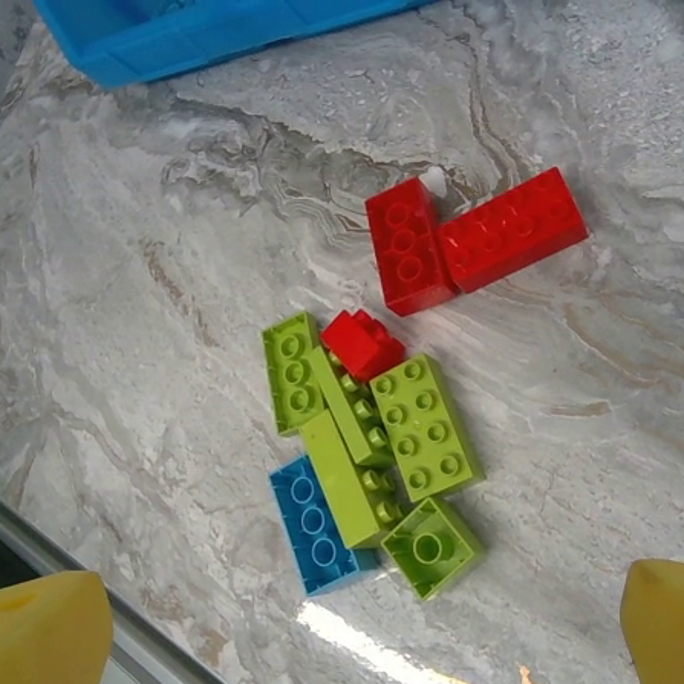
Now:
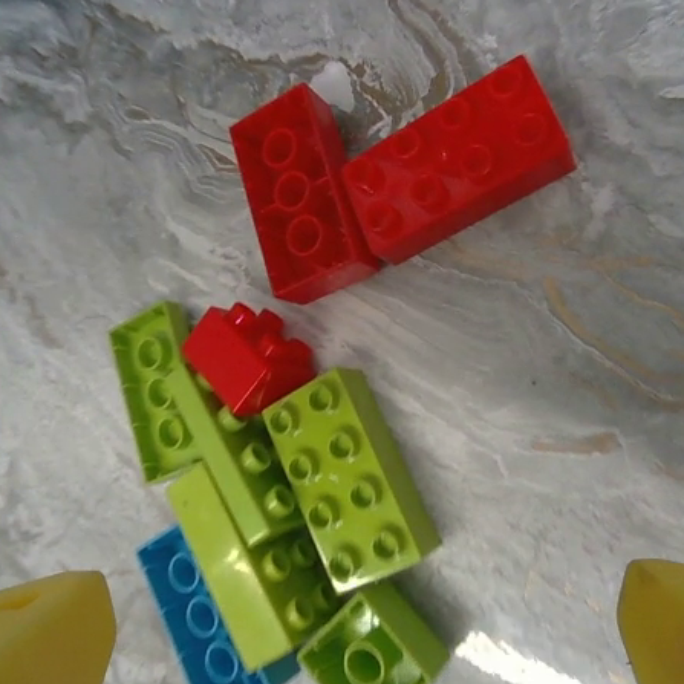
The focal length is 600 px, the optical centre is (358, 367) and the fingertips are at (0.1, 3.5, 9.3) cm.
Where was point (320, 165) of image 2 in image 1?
[424, 226]
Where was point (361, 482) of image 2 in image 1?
[436, 424]
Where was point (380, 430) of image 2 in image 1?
[449, 399]
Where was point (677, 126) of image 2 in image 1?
[652, 214]
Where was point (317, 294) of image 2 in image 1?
[413, 309]
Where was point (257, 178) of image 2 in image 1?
[381, 232]
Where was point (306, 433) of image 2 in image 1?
[400, 393]
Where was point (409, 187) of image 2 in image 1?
[480, 241]
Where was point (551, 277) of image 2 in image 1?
[569, 303]
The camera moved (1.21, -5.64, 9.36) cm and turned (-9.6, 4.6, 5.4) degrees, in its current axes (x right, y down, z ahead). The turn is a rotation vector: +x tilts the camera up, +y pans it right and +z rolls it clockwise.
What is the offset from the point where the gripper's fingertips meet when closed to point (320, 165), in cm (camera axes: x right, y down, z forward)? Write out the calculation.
Same point in image 1: (424, 226)
Lens distortion: small
Corrected for the turn = (424, 226) rotated by (9.6, -4.6, -5.4) degrees = (359, 112)
Shift in y = 112 - 165 = -53 px
Pixels from centre = 112 - 367 = -255 px
Depth = (focal length * move down - pixels from centre * move ahead) / shift = (600 * (-5.64) - (-255) * 9.36) / (-53) = (-3384 - (-2386.8)) / (-53) = -997.2 / (-53) = 18.8 cm
Right of the camera = (x - centre x) * depth / focal length = (320 - 358) * 18.8 / 600 = -1.2 cm
Down from the camera = (y - centre y) * depth / focal length = (165 - 367) * 18.8 / 600 = -6.3 cm
From the fingertips = (right, down, depth) - fingertips = (-1.2, -6.3, 18.8) - (0.1, 3.5, 9.3) = (-1.3, -9.8, 9.5) cm
Between the fingers? no
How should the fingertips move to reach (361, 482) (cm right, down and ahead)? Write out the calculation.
Same point in image 1: (436, 424)
Lens distortion: small
Corrected for the turn = (436, 424) rotated by (9.6, -4.6, -5.4) degrees = (388, 318)
Shift in y = 318 - 482 = -164 px
Pixels from centre = 318 - 367 = -49 px
Depth = (focal length * move down - pixels from centre * move ahead) / shift = (600 * (-5.64) - (-49) * 9.36) / (-164) = (-3384 - (-458.64)) / (-164) = -2925.36 / (-164) = 17.8 cm
Right of the camera = (x - centre x) * depth / focal length = (361 - 358) * 17.8 / 600 = 0.1 cm
Down from the camera = (y - centre y) * depth / focal length = (482 - 367) * 17.8 / 600 = 3.4 cm
From the fingertips = (right, down, depth) - fingertips = (0.1, 3.4, 17.8) - (0.1, 3.5, 9.3) = (0.0, -0.1, 8.5) cm
Between the fingers? no
